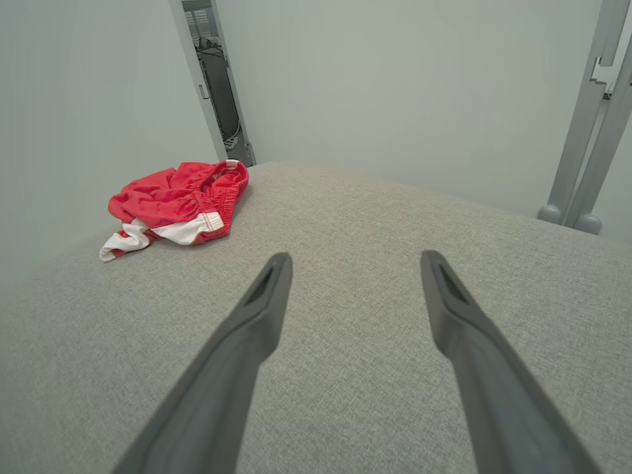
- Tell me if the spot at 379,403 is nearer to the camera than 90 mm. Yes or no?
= No
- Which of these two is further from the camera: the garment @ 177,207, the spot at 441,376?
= garment @ 177,207
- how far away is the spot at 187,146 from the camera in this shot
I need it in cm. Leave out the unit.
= 88.1
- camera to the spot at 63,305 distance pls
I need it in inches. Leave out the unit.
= 13.9
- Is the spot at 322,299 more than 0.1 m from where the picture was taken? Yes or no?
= Yes
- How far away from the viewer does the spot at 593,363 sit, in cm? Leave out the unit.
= 19.8
